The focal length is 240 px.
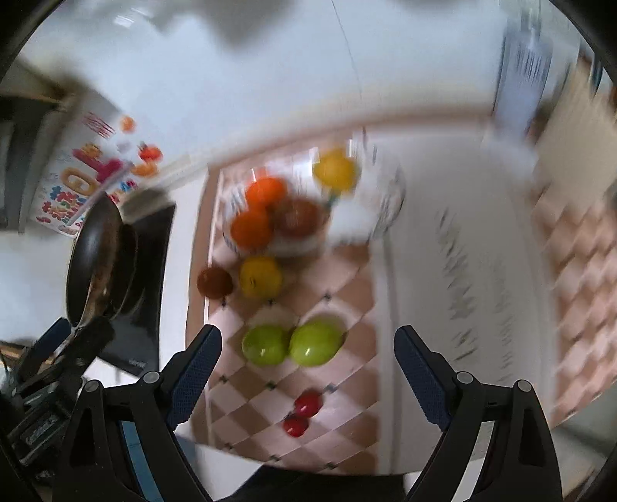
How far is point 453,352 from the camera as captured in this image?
0.771 feet

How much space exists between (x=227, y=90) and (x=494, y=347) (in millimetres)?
540

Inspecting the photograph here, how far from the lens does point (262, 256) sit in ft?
1.029

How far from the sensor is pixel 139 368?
395mm

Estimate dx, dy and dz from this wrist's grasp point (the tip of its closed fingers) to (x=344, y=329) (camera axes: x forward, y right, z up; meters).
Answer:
(0.160, 0.043, -0.048)

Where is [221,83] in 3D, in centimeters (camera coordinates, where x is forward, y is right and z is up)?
(28.7, -14.0, 28.7)

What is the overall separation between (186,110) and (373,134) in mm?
334

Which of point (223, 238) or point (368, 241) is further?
point (223, 238)

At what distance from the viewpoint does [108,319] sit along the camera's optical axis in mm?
375

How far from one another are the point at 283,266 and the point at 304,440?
253mm

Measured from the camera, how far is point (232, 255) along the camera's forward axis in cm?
37.9

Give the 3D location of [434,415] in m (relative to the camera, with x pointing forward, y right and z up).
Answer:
(0.063, 0.044, -0.054)

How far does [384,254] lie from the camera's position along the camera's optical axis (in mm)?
297

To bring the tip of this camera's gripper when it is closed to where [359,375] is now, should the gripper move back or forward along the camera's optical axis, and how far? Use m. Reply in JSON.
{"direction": "forward", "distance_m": 0.138}

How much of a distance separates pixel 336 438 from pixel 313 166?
0.365 m

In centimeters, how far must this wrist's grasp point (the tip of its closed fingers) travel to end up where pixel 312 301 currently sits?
18.5

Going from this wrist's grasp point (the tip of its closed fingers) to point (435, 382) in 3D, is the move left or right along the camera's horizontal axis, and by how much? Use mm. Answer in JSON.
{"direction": "right", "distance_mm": 43}

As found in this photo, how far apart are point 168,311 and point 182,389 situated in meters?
0.407

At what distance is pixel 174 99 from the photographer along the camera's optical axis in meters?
0.292

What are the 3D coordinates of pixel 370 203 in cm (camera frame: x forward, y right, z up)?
(31.4, 8.4, 8.0)

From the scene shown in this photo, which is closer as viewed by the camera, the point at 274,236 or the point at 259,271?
the point at 259,271

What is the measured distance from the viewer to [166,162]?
0.446 metres

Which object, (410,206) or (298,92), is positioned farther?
(298,92)

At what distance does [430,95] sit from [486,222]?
0.791 ft

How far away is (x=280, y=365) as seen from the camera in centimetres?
30.3
